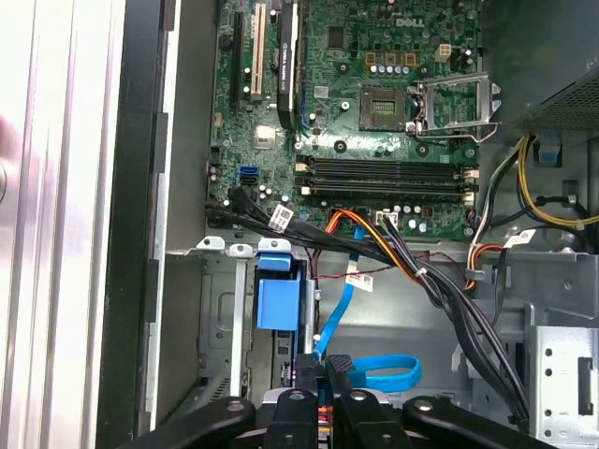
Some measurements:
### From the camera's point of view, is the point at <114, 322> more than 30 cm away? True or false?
false

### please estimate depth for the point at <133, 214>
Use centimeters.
18.4

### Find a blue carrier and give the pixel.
<282, 301>

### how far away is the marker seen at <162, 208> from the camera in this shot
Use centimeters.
not in view

